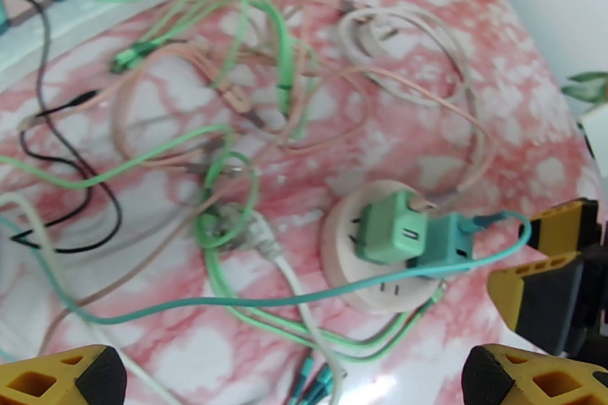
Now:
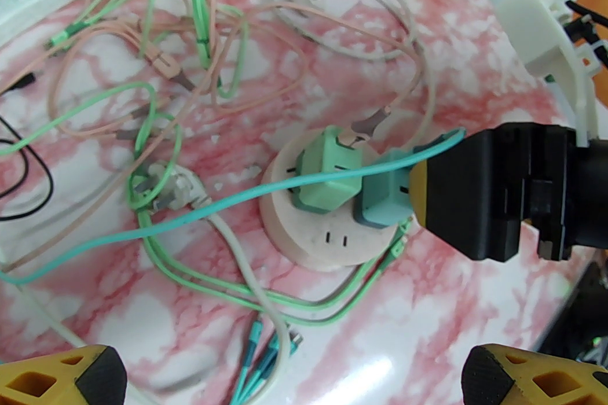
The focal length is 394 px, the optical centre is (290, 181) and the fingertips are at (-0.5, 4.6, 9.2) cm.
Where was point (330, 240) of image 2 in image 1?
[384, 289]
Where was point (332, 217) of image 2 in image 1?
[388, 267]
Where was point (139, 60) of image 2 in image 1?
[209, 89]
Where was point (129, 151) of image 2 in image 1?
[197, 185]
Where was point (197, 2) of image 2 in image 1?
[283, 46]
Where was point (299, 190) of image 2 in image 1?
[365, 244]
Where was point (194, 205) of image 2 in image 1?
[261, 247]
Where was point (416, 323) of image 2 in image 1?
[444, 362]
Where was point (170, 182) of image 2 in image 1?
[244, 227]
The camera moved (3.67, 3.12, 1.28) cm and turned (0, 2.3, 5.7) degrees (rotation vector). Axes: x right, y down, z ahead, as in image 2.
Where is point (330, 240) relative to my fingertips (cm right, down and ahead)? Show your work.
Match in image 1: (384, 289)
Lens distortion: too large to triangulate
Depth by eye ≈ 25.3 cm
Right of the camera = (x - centre x) × depth / focal length = (330 - 290) × 25.3 / 394 = 2.6 cm
Down from the camera = (y - centre y) × depth / focal length = (240 - 181) × 25.3 / 394 = 3.8 cm
From the fingertips = (right, down, depth) - fingertips = (2.6, 3.8, 25.3) - (-0.5, 4.6, 9.2) = (3.1, -0.8, 16.1) cm
Between the fingers? no
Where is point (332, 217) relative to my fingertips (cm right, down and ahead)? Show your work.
Match in image 1: (388, 267)
Lens distortion: too large to triangulate
Depth by eye ≈ 26.0 cm
Right of the camera = (x - centre x) × depth / focal length = (332 - 290) × 26.0 / 394 = 2.8 cm
Down from the camera = (y - centre y) × depth / focal length = (217 - 181) × 26.0 / 394 = 2.4 cm
From the fingertips = (right, down, depth) - fingertips = (2.8, 2.4, 26.0) - (-0.5, 4.6, 9.2) = (3.3, -2.2, 16.8) cm
Between the fingers? no
